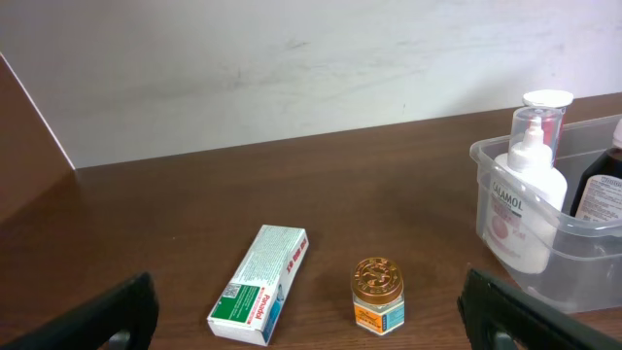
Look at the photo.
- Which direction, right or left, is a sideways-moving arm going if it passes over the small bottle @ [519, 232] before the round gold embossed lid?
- Left
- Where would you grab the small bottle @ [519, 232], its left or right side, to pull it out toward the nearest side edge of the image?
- Right
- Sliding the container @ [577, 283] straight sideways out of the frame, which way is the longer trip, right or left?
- Left
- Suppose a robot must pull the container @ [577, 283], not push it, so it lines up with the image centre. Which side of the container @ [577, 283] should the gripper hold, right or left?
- Left
